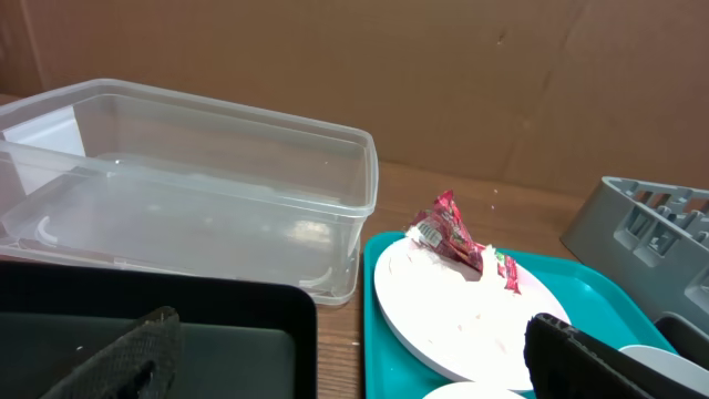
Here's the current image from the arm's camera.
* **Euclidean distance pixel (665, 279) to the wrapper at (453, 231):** 23.4 cm
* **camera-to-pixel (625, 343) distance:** 35.2 cm
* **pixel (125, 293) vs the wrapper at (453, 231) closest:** pixel (125, 293)
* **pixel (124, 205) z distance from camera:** 28.0 cm
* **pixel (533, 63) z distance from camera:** 55.4 cm
